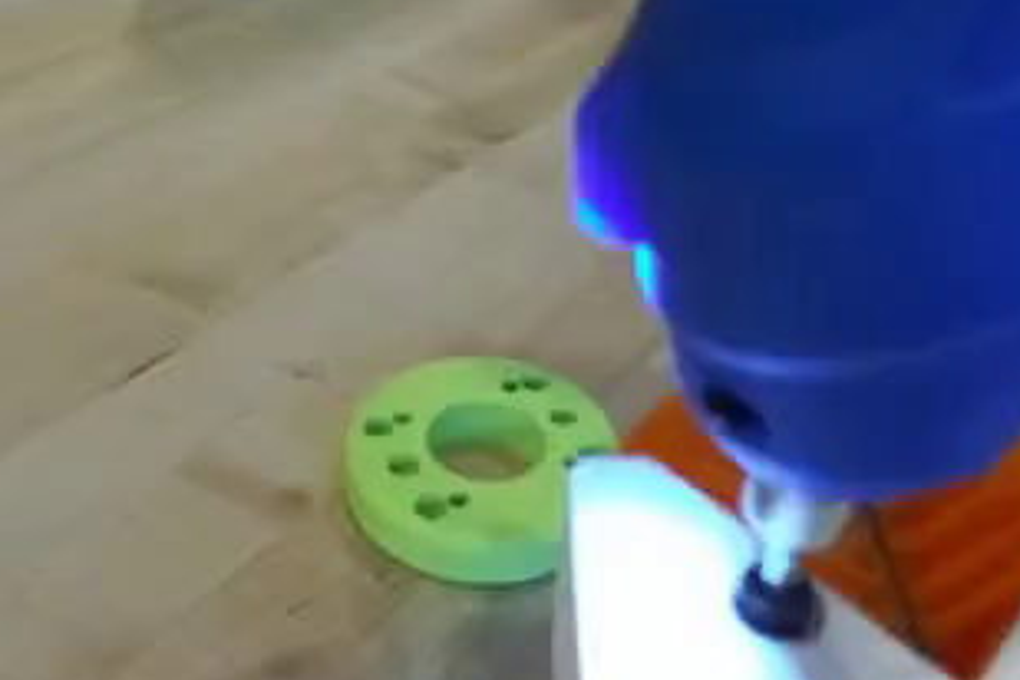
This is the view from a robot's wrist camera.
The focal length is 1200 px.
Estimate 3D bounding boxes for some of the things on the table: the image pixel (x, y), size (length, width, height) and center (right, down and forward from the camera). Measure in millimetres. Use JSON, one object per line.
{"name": "green plastic ring", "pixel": [457, 467], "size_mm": [84, 78, 21], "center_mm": [-13, 43, 389]}

